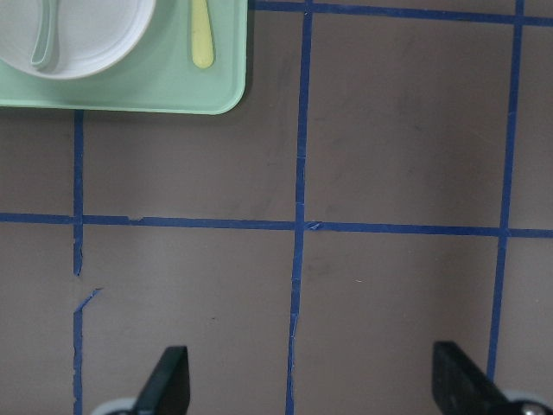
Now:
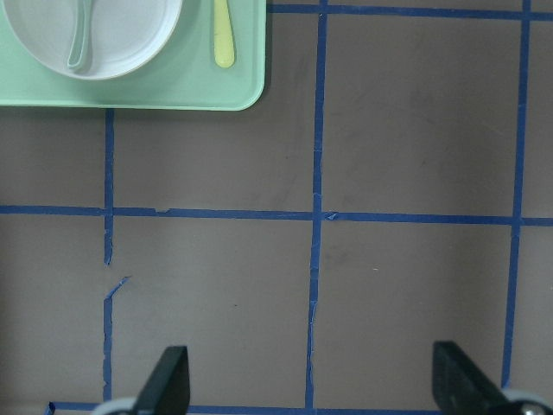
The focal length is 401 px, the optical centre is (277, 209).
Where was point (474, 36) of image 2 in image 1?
[465, 40]
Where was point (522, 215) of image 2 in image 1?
[509, 226]
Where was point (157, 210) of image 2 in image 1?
[130, 218]
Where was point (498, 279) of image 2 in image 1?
[484, 291]
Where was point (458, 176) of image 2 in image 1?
[445, 186]
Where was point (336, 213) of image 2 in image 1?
[319, 223]
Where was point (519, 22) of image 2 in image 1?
[512, 26]
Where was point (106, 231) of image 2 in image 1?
[75, 240]
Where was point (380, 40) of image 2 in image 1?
[368, 42]
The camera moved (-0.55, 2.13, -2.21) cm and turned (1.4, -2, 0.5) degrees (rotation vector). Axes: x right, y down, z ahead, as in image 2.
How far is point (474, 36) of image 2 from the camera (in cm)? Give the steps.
Same point in image 1: (465, 40)
Lens distortion: small
Corrected for the turn = (465, 40) rotated by (-1.4, 2, -0.5) degrees = (479, 47)
Disparity in y = 47 - 36 = 11 px
Pixels from centre = 47 - 209 = -162 px
Depth = (focal length * move down - pixels from centre * move ahead) / disparity = (401 * 2.13 - (-162) * (-2.21)) / 11 = (854.13 - 358.02) / 11 = 496.11 / 11 = 45.1 cm
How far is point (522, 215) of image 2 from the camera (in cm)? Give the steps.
Same point in image 1: (509, 226)
Lens distortion: small
Corrected for the turn = (509, 226) rotated by (-1.4, 2, -0.5) degrees = (529, 234)
Disparity in y = 234 - 215 = 19 px
Pixels from centre = 234 - 209 = 25 px
Depth = (focal length * move down - pixels from centre * move ahead) / disparity = (401 * 2.13 - 25 * (-2.21)) / 19 = (854.13 - (-55.25)) / 19 = 909.38 / 19 = 47.9 cm
